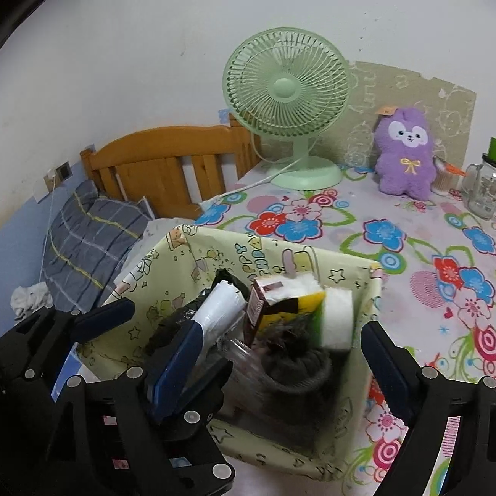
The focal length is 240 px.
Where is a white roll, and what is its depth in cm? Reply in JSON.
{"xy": [218, 305], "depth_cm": 16.6}
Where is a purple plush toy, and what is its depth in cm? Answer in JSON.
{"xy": [407, 153], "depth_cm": 39.9}
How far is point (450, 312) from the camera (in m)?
0.24
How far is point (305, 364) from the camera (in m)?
0.14
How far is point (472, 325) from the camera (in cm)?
21.8
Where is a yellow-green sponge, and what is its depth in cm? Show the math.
Pixel: (333, 313)
Edges: (314, 319), (353, 319)
Span in the image = 353 - 314 = 39 px
Actual span ≈ 2.8 cm
Depth = focal length × actual span / span in the image = 240 × 2.8 / 39 = 17.2 cm
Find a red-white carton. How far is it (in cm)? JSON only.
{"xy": [258, 301], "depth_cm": 15.5}
